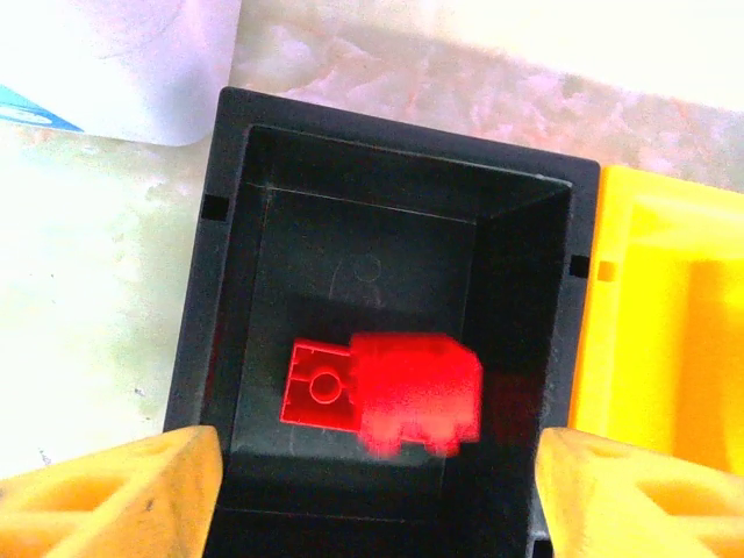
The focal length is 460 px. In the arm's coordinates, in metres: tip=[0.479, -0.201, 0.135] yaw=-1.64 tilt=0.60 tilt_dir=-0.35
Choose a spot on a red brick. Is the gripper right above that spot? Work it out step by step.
Red brick: pixel (316, 385)
Where the gripper would land: (336, 366)
Error right in the image ≈ -0.007 m
Error up in the image ≈ -0.008 m
Image right, in the arm's axes = (cos(yaw), sin(yaw)) = (cos(-1.64), sin(-1.64)) = (-0.069, -0.998)
Image up, in the arm's axes = (-sin(yaw), cos(yaw)) = (0.998, -0.069)
Move = error right · image right + error up · image up = -0.007 · (-0.069, -0.998) + (-0.008) · (0.998, -0.069) = (-0.008, 0.008) m
New position = tip + move = (0.479, -0.201) + (-0.008, 0.008) = (0.471, -0.193) m
Distance to move = √((-0.008)² + 0.008²) = 0.011 m
Lined up (within 0.02 m)? 0.011 < 0.02, so yes
